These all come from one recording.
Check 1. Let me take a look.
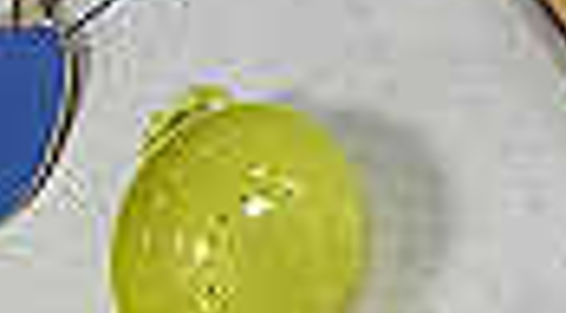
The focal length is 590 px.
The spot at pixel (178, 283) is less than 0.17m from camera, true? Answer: No.
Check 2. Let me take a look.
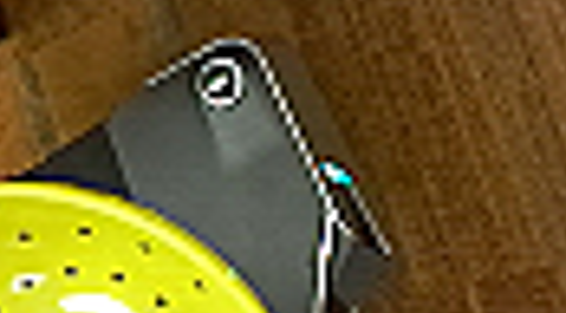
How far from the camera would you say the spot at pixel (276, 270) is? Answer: 0.638m.
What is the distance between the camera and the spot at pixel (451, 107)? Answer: 0.879m.
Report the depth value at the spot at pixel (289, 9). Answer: 0.951m.
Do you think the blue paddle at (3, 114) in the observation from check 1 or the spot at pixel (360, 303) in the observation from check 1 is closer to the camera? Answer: The spot at pixel (360, 303) in the observation from check 1.
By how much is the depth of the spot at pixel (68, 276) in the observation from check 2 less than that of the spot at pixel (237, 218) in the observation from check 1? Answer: 0.142m.
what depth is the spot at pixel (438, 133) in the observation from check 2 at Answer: 0.884m.
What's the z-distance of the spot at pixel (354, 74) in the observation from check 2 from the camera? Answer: 0.919m.
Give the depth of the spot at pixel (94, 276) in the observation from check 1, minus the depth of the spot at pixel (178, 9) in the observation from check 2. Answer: -0.684m.
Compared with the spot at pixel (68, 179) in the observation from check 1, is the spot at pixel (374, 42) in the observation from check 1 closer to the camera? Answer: Yes.
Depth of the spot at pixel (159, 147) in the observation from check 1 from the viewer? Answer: 0.270m.
